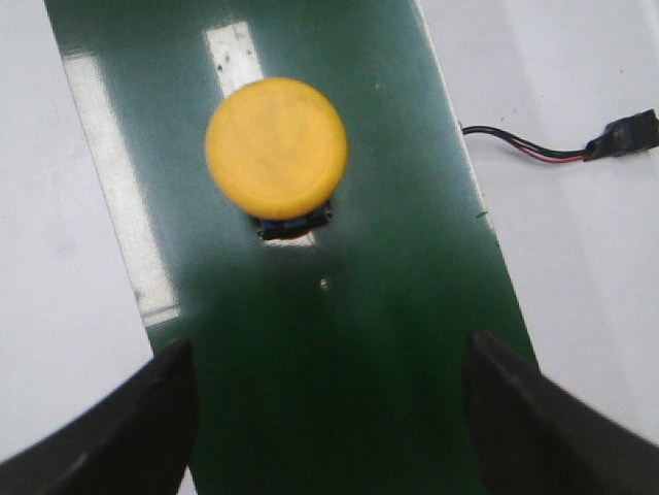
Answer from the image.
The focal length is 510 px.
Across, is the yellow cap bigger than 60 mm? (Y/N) N
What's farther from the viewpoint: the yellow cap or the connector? the connector
